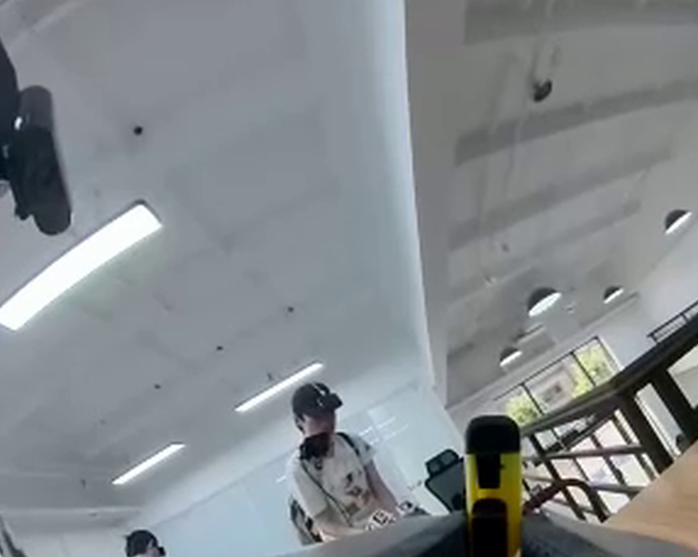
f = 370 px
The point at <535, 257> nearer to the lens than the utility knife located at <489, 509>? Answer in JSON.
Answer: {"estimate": false}
